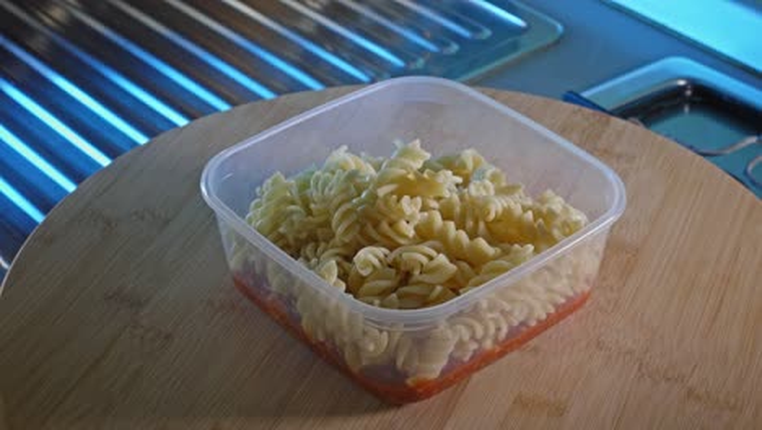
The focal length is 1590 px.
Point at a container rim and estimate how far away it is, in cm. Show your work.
Pixel: (448, 305)
Edges: (204, 197), (621, 210)
Apparent span = √((621 − 204)² + (210 − 197)²) = 417 px
Actual span ≈ 17.2 cm
Distance from the camera = focal length × actual span ÷ apparent span = 1590 × 17.2 ÷ 417 = 65.6 cm
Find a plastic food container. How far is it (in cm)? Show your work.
Pixel: (446, 324)
Edges: (222, 230), (606, 236)
Apparent span = √((606 − 222)² + (236 − 230)²) = 384 px
Actual span ≈ 17.0 cm
Distance from the camera = focal length × actual span ÷ apparent span = 1590 × 17.0 ÷ 384 = 70.4 cm
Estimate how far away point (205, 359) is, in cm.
69.6
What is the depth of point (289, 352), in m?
0.701
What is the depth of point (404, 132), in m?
0.816
